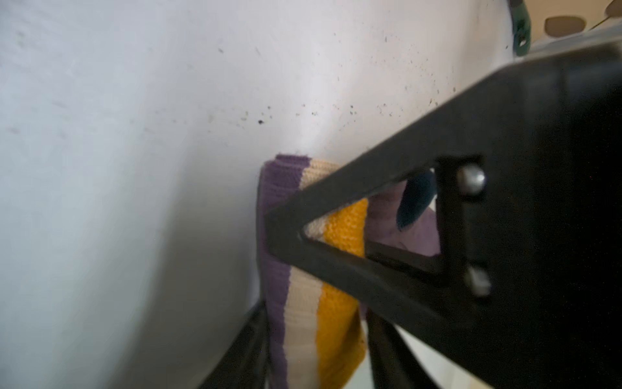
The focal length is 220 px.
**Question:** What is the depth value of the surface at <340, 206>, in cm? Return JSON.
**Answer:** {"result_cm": 6.5}

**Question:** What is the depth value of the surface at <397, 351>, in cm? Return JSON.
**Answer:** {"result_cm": 6.4}

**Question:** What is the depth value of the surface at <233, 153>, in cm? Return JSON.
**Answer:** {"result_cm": 8.2}

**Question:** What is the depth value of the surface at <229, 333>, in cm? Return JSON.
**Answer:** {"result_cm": 8.9}

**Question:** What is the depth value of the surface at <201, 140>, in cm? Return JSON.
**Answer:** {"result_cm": 7.3}

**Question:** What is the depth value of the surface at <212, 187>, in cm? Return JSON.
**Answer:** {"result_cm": 7.8}

